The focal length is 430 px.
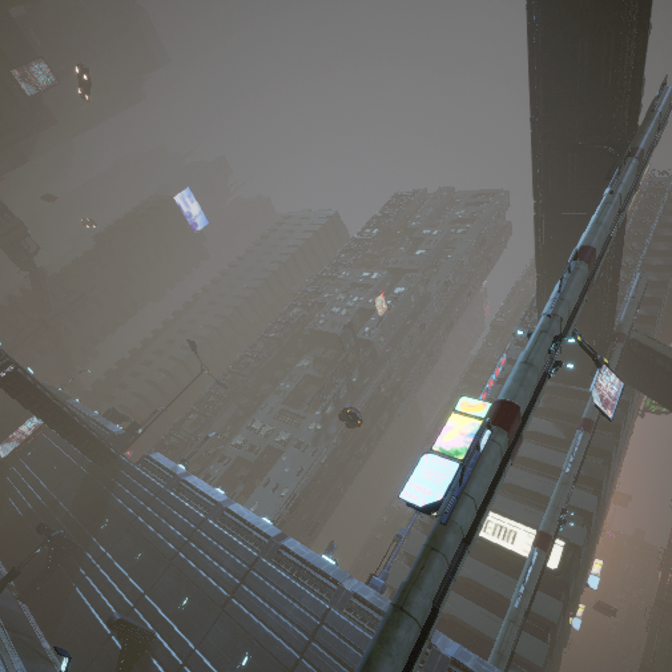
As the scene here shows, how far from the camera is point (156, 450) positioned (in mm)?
55712

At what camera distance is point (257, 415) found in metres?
57.9

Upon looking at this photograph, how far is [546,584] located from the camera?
31.0 metres

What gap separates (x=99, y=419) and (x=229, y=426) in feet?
56.3

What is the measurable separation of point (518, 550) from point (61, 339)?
261ft

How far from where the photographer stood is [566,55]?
2585cm

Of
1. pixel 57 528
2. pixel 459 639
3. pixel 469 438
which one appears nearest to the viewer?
pixel 469 438

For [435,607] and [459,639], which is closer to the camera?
[435,607]

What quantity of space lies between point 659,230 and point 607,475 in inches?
1354

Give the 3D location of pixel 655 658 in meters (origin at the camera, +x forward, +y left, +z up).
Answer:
(52.45, -41.15, -41.71)

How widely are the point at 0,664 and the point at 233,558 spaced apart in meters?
12.8

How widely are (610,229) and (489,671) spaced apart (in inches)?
846

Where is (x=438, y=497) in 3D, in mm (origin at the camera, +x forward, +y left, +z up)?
(12960, -3183, -5076)

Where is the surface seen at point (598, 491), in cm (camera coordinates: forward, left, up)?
(3545, -2211, -1332)

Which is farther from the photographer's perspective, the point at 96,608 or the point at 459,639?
the point at 459,639

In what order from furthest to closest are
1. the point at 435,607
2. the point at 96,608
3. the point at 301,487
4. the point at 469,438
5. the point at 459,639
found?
the point at 301,487
the point at 459,639
the point at 96,608
the point at 469,438
the point at 435,607

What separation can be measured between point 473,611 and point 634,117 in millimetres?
34064

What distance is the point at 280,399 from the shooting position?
58807 millimetres

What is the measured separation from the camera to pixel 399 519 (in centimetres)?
6420

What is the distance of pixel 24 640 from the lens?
24.7m

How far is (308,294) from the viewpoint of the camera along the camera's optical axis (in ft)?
252

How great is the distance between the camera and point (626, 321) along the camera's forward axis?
34612 mm

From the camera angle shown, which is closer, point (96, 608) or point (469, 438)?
point (469, 438)
